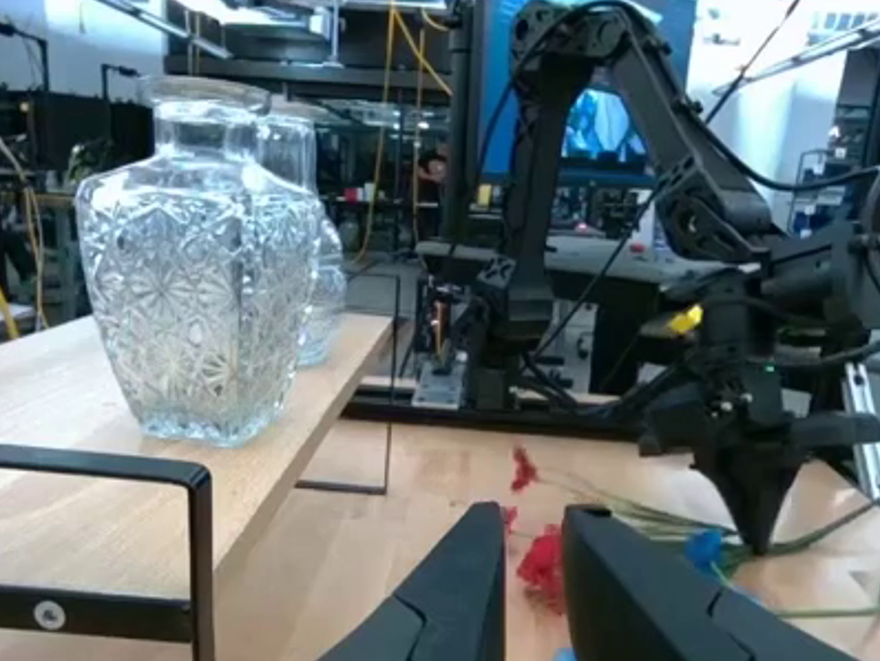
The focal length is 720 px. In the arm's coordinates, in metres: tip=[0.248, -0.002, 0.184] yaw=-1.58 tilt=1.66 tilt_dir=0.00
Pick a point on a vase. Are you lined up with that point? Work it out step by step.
Vase: pixel (197, 226)
Where the gripper would land, going straight down: below the image
Gap right in the image: about -0.104 m
Gap up in the image: about 0.152 m
Image right, in the arm's axes = (cos(yaw), sin(yaw)) = (cos(-1.58), sin(-1.58)) = (-0.009, -1.000)
Image up, in the arm's axes = (-sin(yaw), cos(yaw)) = (1.000, -0.009)
Move = gap right * image right + gap up * image up = -0.104 * (-0.009, -1.000) + 0.152 * (1.000, -0.009) = (0.153, 0.103) m
Target = tip + move = (0.248, -0.002) + (0.153, 0.103) = (0.401, 0.101) m
Length of the move = sqrt(0.153^2 + 0.103^2) = 0.184 m
Lined up (within 0.02 m)? 0.184 >= 0.02, so no
